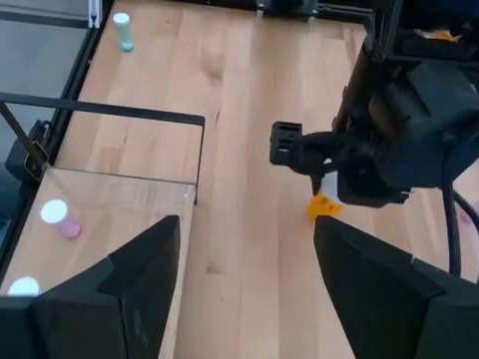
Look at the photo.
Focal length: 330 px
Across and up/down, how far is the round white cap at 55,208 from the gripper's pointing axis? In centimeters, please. Left: 17.3 centimeters / down: 9.1 centimeters
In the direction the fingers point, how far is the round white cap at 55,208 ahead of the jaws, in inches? Roughly 8.0 inches
